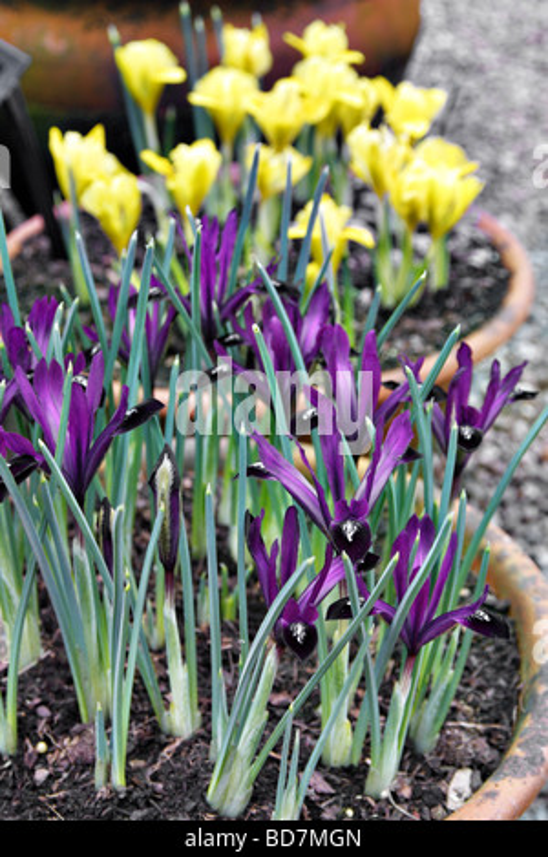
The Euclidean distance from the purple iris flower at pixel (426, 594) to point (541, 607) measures 0.113 metres.
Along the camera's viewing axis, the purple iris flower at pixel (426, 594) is 0.622 metres out.
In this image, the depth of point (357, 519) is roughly 0.594 metres.
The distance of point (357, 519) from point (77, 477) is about 0.115 metres.
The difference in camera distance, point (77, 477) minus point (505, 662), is -0.105 metres.
